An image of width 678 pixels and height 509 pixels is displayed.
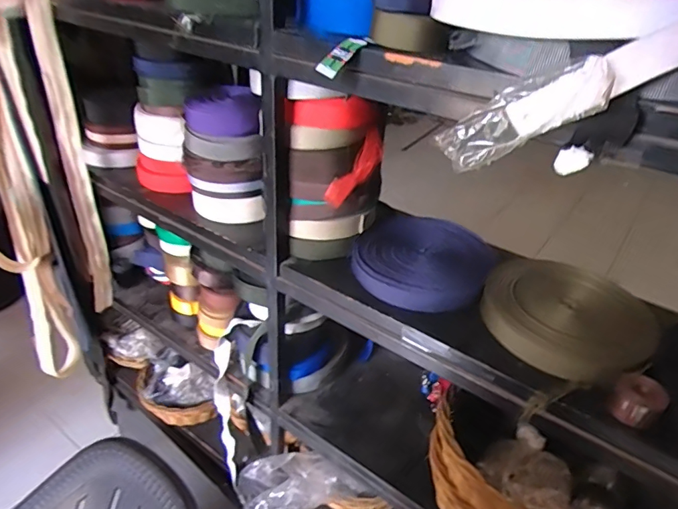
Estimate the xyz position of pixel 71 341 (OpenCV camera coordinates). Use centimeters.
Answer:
(-57.4, 18.6, 104.3)

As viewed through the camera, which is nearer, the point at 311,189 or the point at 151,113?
the point at 311,189

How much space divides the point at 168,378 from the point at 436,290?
627 millimetres

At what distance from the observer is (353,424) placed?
73.1cm

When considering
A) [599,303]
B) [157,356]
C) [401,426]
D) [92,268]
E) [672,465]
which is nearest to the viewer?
[672,465]

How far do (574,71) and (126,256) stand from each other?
85.8 centimetres

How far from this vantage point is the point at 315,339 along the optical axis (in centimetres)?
76.5

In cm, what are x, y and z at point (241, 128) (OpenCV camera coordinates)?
(-12.7, -16.5, 63.5)

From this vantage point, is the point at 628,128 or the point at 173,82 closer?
the point at 628,128

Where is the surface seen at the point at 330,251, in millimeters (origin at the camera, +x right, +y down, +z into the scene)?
(-10, -4, 618)

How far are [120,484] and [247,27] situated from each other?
878mm

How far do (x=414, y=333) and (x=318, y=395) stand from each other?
314mm

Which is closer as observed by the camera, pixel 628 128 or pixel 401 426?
pixel 628 128

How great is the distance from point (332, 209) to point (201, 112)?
0.212 m

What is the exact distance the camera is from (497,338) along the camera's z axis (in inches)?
19.80

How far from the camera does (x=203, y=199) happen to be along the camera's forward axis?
0.699 m

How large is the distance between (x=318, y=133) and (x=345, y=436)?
17.26 inches

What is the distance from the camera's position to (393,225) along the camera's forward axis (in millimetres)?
638

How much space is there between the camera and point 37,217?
86.2 centimetres

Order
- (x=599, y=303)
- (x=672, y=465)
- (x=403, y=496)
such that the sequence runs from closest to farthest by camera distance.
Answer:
(x=672, y=465) → (x=599, y=303) → (x=403, y=496)

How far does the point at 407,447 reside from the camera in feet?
2.338

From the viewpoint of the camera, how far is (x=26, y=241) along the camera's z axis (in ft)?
2.961

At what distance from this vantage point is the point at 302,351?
0.750 metres
